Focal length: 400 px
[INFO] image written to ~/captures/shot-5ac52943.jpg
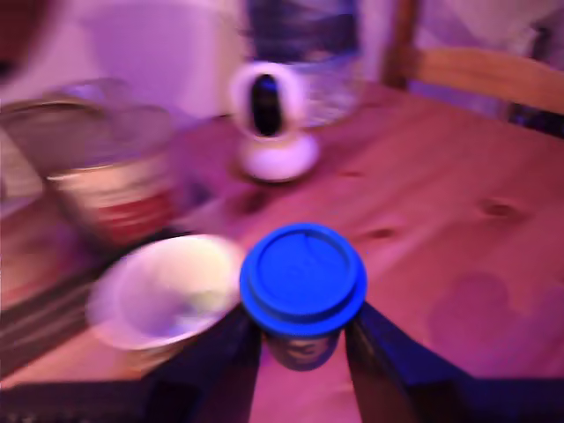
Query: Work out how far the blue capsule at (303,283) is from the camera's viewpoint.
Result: About 0.105 metres
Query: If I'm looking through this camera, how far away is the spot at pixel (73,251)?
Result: About 0.291 metres
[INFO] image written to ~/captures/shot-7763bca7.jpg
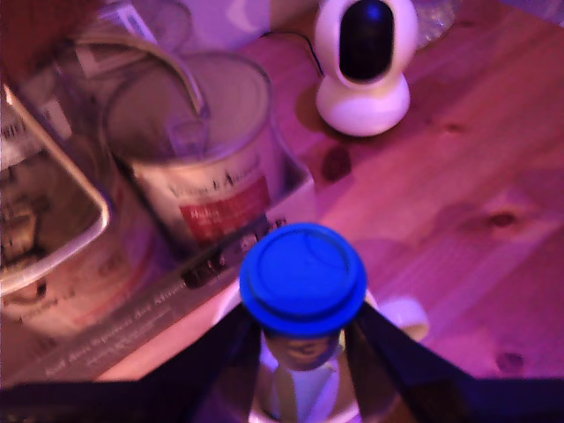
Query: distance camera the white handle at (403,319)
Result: About 0.195 metres
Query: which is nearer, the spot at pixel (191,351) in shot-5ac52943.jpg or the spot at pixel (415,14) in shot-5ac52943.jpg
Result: The spot at pixel (191,351) in shot-5ac52943.jpg
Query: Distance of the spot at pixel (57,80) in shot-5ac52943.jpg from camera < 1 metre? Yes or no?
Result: Yes
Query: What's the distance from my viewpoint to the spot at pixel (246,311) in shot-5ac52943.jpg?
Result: About 0.112 metres
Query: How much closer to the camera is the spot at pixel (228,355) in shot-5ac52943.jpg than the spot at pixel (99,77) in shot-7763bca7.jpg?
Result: 0.162 metres
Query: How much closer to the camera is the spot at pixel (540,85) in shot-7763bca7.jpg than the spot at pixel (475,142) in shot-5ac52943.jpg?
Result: 0.068 metres
